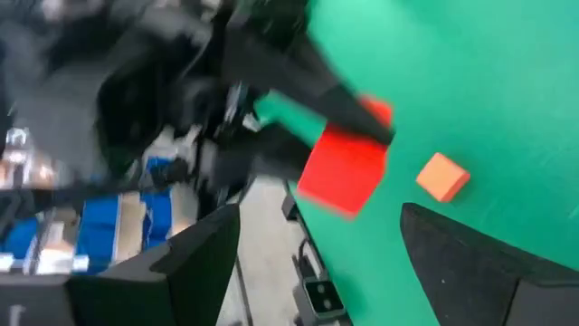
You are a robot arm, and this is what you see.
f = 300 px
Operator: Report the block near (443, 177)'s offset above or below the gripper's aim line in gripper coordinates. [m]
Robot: The gripper should go 0.041 m down.
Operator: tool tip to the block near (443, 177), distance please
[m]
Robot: 0.183 m in a straight line.
